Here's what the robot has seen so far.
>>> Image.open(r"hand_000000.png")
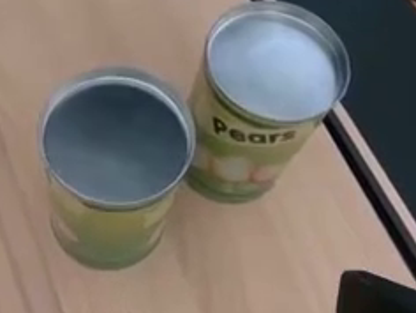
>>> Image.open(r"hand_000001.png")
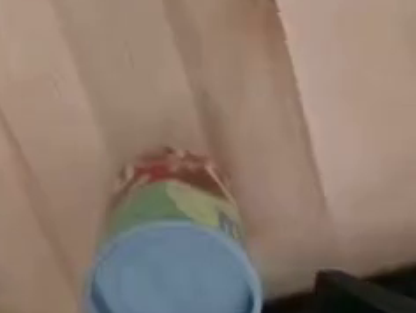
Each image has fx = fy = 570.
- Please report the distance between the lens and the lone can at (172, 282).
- approximately 22.8cm
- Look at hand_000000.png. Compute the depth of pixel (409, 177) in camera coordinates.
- approximately 146.3cm
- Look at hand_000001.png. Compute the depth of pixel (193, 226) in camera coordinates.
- approximately 21.8cm
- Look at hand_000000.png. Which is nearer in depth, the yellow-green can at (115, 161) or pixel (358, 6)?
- the yellow-green can at (115, 161)
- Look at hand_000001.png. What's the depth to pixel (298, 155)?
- approximately 29.8cm
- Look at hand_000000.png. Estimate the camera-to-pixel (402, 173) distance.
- approximately 146.4cm
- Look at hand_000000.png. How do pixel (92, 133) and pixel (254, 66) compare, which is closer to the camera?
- pixel (92, 133)
